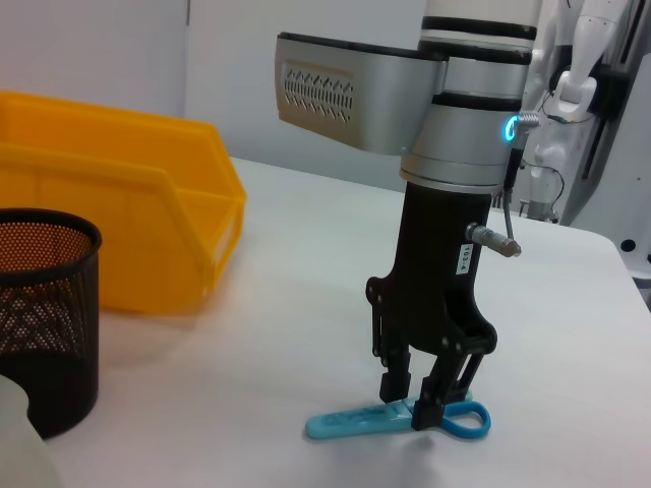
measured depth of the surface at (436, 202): 305 millimeters
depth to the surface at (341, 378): 428 millimeters
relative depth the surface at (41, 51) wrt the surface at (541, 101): -1632 millimeters
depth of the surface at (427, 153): 294 millimeters
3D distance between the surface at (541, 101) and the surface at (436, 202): 2083 millimeters
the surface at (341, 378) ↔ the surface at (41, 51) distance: 400 millimeters
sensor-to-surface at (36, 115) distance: 522 millimeters
